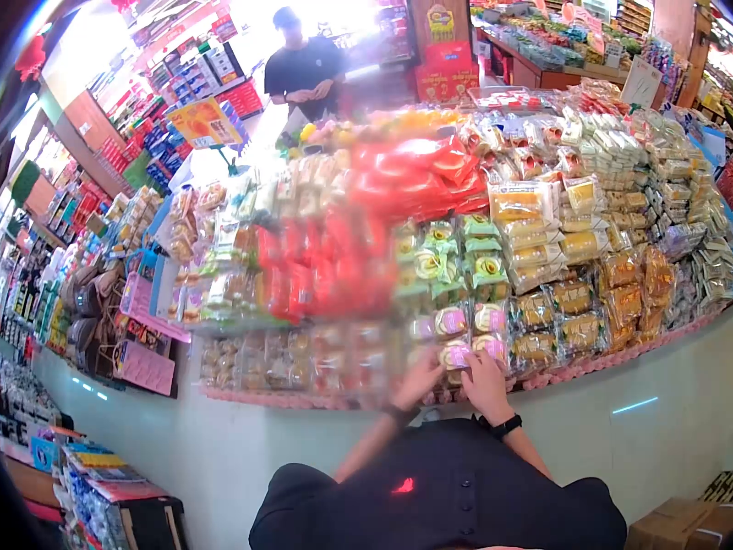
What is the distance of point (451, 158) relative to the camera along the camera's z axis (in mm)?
700

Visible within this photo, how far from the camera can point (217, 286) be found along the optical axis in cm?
74.6

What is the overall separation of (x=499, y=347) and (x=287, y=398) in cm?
64.7

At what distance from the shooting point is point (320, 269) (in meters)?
0.740

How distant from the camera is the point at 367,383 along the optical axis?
78.1 cm

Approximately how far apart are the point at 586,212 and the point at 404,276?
1.722 ft

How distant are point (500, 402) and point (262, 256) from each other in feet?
2.293

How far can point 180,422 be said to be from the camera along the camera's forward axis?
1.900 meters

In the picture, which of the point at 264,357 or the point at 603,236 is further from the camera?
the point at 264,357

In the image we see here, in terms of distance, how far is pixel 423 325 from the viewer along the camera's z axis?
761 mm

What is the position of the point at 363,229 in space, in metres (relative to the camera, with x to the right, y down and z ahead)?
(-0.009, -0.119, 0.730)

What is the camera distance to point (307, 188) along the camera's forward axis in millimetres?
800

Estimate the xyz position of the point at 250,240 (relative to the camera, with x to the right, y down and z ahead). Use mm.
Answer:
(-341, -101, 769)

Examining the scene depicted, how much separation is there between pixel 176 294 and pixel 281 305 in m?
0.521

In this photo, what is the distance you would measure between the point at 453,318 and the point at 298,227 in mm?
491

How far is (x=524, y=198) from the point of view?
1.938 ft

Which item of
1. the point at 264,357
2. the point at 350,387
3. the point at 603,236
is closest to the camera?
the point at 603,236

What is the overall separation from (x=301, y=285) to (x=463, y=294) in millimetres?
427

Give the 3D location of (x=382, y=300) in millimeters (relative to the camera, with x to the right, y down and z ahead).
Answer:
(42, 69, 746)

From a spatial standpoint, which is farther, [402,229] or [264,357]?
[264,357]

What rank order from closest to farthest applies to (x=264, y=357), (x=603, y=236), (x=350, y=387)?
1. (x=603, y=236)
2. (x=350, y=387)
3. (x=264, y=357)

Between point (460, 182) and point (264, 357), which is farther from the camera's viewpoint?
point (264, 357)

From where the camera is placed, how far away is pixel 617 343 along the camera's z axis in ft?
1.818
